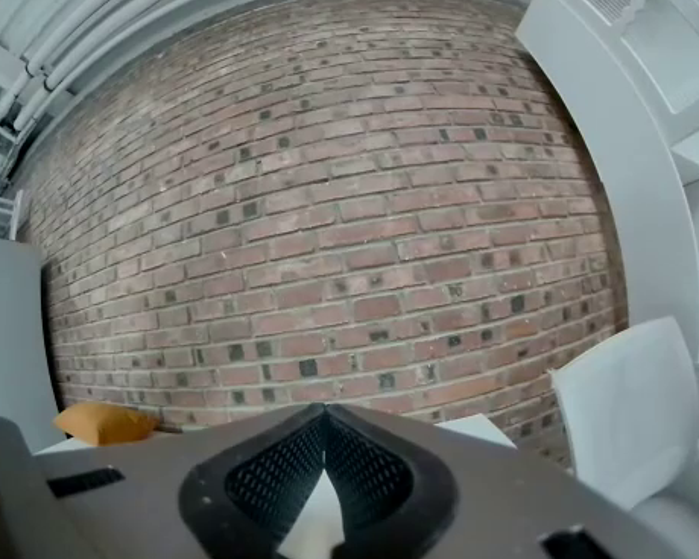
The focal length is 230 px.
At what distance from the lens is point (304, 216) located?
1.778 ft

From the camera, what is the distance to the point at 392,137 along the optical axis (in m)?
0.561

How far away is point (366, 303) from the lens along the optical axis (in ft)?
1.714

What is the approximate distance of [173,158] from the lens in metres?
0.566

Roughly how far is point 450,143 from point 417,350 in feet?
1.776

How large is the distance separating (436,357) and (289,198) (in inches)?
20.61

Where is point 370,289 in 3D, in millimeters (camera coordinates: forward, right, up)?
(525, 47, -22)

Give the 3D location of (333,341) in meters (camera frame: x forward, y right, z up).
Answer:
(0.515, -0.035, -0.141)

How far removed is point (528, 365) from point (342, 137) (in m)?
0.764

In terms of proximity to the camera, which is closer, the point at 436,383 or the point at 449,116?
the point at 436,383

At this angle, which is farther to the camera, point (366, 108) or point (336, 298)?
point (366, 108)

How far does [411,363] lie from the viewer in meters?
0.511

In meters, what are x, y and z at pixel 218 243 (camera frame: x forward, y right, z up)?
(0.538, -0.339, 0.098)

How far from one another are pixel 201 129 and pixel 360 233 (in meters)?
0.611

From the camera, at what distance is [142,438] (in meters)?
0.394

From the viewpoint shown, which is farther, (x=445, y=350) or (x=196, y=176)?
(x=196, y=176)

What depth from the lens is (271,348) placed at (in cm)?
51.4

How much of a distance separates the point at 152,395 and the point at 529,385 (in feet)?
3.555

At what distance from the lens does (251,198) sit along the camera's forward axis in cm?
55.0

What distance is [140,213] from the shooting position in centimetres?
55.1

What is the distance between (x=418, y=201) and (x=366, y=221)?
0.447 feet
